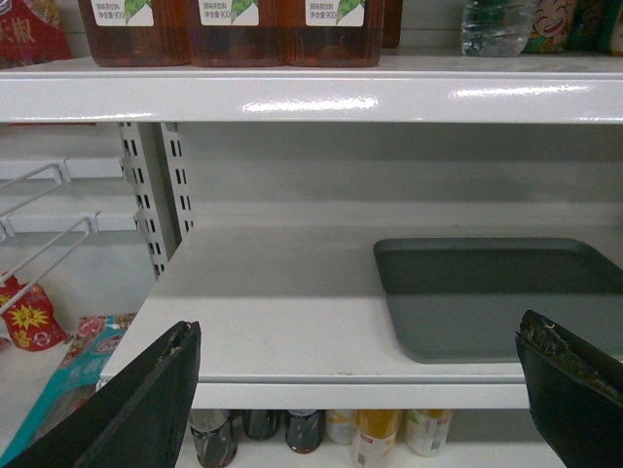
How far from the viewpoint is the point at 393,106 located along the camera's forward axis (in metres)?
0.24

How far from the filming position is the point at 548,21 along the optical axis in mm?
440

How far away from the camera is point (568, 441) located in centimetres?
8.3

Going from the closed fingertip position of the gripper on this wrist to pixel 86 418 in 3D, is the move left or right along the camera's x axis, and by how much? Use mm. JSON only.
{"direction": "left", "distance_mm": 49}

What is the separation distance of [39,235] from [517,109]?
75.3 centimetres

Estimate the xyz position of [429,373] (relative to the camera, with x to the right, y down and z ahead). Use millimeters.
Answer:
(111, 135, 409)

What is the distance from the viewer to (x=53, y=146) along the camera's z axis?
602 mm

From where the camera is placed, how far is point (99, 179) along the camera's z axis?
64.2 cm

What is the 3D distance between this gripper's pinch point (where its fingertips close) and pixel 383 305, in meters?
0.42

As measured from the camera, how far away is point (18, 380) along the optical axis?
0.69 meters

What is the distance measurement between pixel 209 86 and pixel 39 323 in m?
0.72

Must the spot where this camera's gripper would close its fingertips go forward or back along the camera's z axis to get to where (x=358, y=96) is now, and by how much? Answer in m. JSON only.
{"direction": "forward", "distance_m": 0.143}

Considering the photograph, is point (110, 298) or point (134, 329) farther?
point (110, 298)

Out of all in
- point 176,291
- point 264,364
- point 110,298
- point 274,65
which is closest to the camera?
point 274,65

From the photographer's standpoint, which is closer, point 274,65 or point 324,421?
point 274,65

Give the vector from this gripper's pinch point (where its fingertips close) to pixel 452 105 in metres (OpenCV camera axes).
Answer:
(0.071, -0.107, 0.142)

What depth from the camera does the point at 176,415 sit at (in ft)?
0.30

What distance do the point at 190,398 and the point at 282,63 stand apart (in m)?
0.26

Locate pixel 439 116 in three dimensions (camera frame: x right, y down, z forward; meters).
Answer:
(0.072, -0.078, 0.245)

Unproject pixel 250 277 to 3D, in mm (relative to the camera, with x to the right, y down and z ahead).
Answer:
(-102, 50, 570)

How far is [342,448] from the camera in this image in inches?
24.86

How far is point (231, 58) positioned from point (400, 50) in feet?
0.91

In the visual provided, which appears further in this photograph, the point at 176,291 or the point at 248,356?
the point at 176,291

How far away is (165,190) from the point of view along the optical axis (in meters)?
0.69

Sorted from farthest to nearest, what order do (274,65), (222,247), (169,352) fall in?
(222,247)
(274,65)
(169,352)

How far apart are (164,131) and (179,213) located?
141 mm

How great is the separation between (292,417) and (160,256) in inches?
14.67
